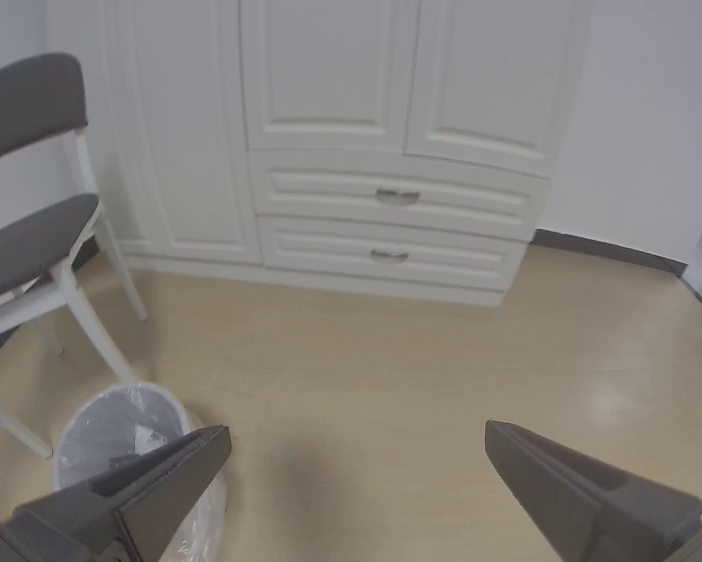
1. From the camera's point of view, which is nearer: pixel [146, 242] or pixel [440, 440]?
pixel [440, 440]
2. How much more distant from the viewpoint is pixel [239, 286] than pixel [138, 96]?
approximately 35 cm
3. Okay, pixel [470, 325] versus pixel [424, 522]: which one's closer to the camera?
pixel [424, 522]
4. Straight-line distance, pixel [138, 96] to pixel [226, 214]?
approximately 45 cm
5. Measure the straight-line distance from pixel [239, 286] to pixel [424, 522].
approximately 86 cm
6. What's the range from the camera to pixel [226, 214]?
approximately 79 cm
